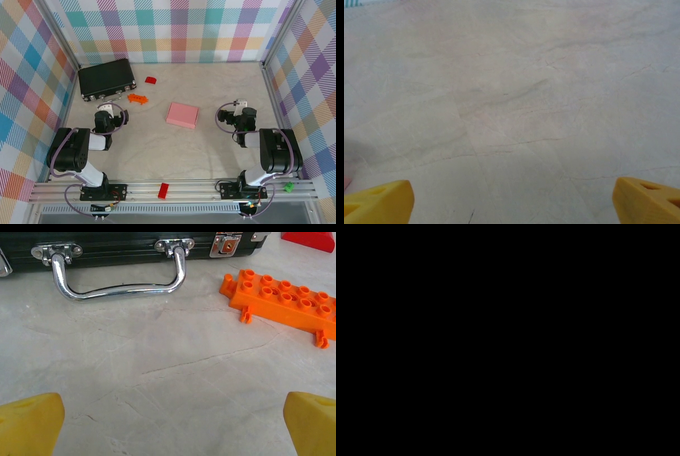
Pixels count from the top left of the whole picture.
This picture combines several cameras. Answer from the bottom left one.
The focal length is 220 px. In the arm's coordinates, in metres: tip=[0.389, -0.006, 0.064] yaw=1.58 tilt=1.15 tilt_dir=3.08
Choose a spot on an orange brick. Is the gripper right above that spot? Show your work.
Orange brick: at (289, 302)
Spot straight below the gripper: (161, 432)
Offset right in the picture ~ 0.100 m
Offset up in the picture ~ 0.094 m
Picture right, in the arm's axes = (cos(yaw), sin(yaw)) = (cos(1.58), sin(1.58)) = (-0.009, 1.000)
Picture up, in the arm's axes = (-sin(yaw), cos(yaw)) = (-1.000, -0.009)
Move = offset right * picture right + offset up * picture up = 0.100 * (-0.009, 1.000) + 0.094 * (-1.000, -0.009) = (-0.095, 0.099) m
Goal = tip + move = (0.389, -0.006) + (-0.095, 0.099) = (0.294, 0.093) m
Distance to move = sqrt((-0.095)**2 + 0.099**2) = 0.137 m
Lined up (within 0.02 m)? 0.137 >= 0.02, so no
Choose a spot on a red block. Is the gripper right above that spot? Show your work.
Red block: at (308, 234)
Spot straight below the gripper: (161, 432)
Offset right in the picture ~ 0.173 m
Offset up in the picture ~ 0.218 m
Picture right, in the arm's axes = (cos(yaw), sin(yaw)) = (cos(1.58), sin(1.58)) = (-0.009, 1.000)
Picture up, in the arm's axes = (-sin(yaw), cos(yaw)) = (-1.000, -0.009)
Move = offset right * picture right + offset up * picture up = 0.173 * (-0.009, 1.000) + 0.218 * (-1.000, -0.009) = (-0.220, 0.171) m
Goal = tip + move = (0.389, -0.006) + (-0.220, 0.171) = (0.169, 0.165) m
Distance to move = sqrt((-0.220)**2 + 0.171**2) = 0.279 m
Lined up (within 0.02 m)? 0.279 >= 0.02, so no
